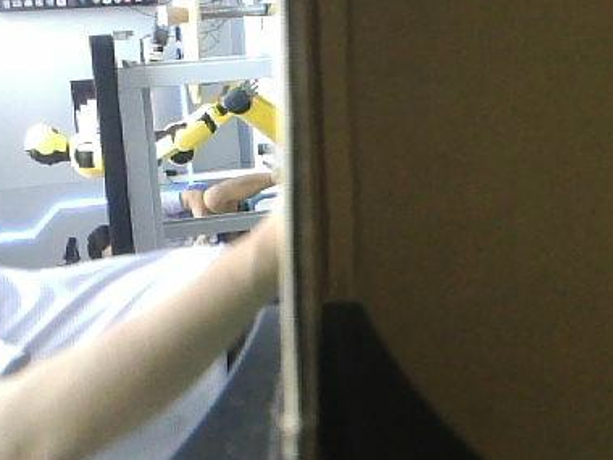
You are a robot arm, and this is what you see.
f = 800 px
### In this image, is the point at column 415, row 402 over 5 centimetres away from the camera?
Yes

### How far is the point at column 129, row 204 from where the picture was taken? Measure in centimeters. Use a full sentence.
The camera depth at the point at column 129, row 204 is 151 centimetres.

### Depth-wise, which is further back, the point at column 273, row 331 or the point at column 12, row 171? Use a full sentence.
When the point at column 273, row 331 and the point at column 12, row 171 are compared by camera distance, the farther is the point at column 12, row 171.

### Is the point at column 187, row 139 less than 450 centimetres from the camera?
Yes

### Is the point at column 86, row 210 located more distant from the camera compared to the point at column 184, row 457?
Yes

